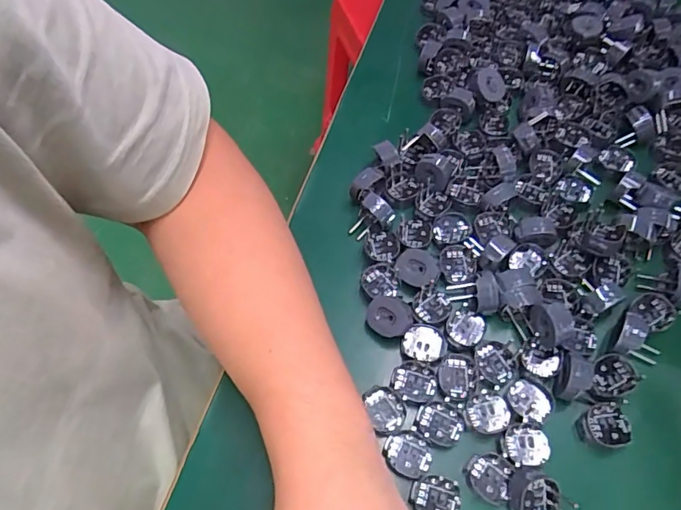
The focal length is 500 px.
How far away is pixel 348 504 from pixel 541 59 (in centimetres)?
37.9

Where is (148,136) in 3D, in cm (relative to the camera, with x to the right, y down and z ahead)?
(-10.9, -6.8, 28.6)

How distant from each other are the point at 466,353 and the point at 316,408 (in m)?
0.12

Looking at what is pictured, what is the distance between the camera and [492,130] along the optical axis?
0.41m

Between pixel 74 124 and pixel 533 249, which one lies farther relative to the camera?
pixel 533 249

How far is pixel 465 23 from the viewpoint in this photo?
45.3 cm

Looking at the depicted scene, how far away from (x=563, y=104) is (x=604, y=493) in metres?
0.29

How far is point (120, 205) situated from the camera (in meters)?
0.31

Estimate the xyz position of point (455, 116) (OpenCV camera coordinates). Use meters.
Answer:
(0.095, -0.114, 0.414)

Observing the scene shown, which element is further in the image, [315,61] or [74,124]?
[315,61]

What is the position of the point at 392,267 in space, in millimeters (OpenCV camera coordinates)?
(37, 9, 352)

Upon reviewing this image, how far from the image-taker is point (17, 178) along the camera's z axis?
9.50 inches

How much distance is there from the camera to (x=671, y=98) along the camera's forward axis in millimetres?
401

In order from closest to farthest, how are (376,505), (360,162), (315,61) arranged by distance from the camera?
(376,505), (360,162), (315,61)

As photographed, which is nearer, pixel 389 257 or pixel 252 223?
pixel 252 223

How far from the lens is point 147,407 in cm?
34.5

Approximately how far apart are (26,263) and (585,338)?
1.067 feet

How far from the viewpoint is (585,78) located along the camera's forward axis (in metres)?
0.42

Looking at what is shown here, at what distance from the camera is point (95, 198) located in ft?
0.99

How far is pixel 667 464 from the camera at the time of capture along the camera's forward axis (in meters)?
0.30

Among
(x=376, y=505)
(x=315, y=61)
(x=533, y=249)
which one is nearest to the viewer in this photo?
(x=376, y=505)

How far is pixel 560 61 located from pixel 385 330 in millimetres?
280

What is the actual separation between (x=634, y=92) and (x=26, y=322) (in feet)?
1.47
